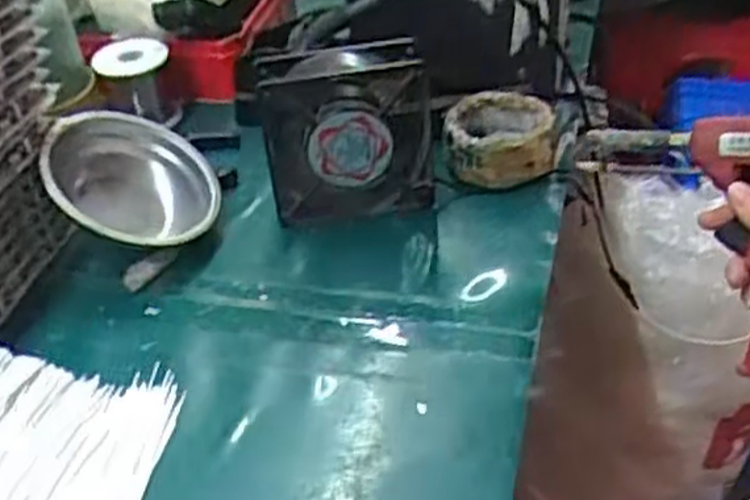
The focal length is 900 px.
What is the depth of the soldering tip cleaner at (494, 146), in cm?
74.4
